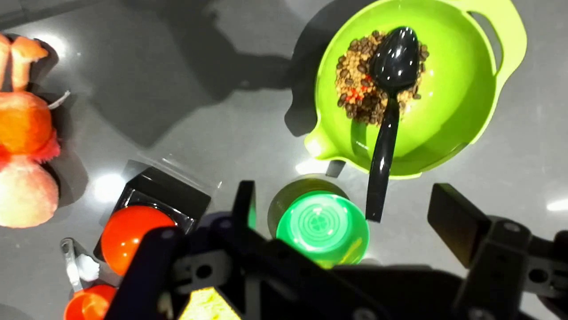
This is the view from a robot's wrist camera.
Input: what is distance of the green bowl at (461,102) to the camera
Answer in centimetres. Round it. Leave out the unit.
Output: 38
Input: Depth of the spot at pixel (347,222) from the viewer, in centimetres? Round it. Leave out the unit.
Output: 46
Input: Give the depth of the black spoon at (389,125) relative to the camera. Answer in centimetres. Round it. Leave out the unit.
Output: 35
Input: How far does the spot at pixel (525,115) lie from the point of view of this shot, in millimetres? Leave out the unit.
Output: 433
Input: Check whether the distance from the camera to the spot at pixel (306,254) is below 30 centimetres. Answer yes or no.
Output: no
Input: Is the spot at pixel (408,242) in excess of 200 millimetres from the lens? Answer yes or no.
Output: yes
